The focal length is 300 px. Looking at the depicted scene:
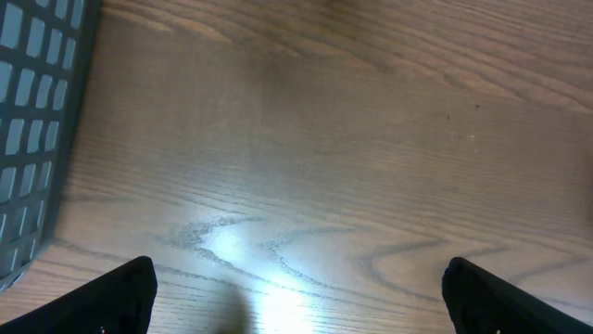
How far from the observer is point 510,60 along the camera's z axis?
0.350 meters

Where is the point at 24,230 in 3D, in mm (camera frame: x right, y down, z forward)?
(-233, 53, 252)

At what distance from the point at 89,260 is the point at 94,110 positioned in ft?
0.521

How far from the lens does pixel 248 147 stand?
0.327 meters

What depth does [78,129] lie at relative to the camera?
307 mm

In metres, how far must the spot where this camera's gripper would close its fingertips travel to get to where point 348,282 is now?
0.283

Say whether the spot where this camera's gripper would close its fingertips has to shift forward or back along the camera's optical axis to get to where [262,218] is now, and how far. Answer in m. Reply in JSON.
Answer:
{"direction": "forward", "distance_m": 0.240}

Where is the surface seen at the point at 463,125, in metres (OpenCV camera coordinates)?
(0.193, -0.049, 0.351)

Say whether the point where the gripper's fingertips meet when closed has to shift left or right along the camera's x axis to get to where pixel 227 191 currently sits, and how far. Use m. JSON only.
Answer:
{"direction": "left", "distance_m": 0.077}

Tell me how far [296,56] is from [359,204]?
17.9 cm

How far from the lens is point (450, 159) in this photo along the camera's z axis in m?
0.353

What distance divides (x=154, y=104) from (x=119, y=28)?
0.270ft

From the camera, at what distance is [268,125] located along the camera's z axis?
327 mm

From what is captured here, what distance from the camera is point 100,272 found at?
0.322 meters

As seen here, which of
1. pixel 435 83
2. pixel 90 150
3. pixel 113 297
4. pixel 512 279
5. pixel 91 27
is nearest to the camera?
pixel 113 297

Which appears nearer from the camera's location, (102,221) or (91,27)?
(91,27)

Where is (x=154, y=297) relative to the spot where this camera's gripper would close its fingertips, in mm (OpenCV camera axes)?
(-46, 8, 2)

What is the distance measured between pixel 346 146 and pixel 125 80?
24.3 centimetres

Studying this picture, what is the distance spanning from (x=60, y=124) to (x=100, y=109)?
0.046 meters

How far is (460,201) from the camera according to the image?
359mm

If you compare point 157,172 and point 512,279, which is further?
point 512,279

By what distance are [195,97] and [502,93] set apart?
1.154 ft

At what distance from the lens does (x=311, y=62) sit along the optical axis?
326 millimetres

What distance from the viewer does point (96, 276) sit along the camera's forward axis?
1.056ft

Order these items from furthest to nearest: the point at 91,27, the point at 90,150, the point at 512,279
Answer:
1. the point at 512,279
2. the point at 90,150
3. the point at 91,27

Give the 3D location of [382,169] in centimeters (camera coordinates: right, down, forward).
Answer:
(9.5, 0.2, 34.5)
